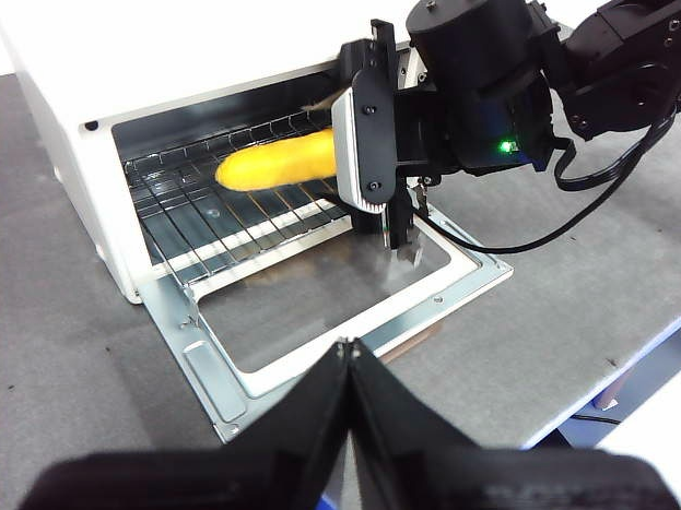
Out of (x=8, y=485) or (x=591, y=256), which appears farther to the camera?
(x=591, y=256)

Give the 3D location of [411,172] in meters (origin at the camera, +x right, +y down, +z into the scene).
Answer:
(0.046, -0.054, 0.321)

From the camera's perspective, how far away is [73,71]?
32.3cm

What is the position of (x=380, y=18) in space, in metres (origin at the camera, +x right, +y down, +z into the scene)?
(0.034, -0.197, 0.413)

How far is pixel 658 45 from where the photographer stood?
9.35 inches

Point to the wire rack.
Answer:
(225, 210)

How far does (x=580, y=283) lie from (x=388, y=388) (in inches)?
18.28

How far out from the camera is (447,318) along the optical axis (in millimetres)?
459

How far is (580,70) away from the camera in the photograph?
0.868ft

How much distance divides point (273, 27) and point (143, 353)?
0.925ft

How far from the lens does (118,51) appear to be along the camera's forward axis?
1.128ft

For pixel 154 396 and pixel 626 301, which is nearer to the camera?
pixel 154 396

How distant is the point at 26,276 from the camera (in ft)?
1.507

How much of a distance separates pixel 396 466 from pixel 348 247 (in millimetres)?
448

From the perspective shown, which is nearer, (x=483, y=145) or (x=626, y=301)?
(x=483, y=145)

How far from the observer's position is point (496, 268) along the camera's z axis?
1.456 feet

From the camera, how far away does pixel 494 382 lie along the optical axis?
1.365ft

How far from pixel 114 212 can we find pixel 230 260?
0.391 feet
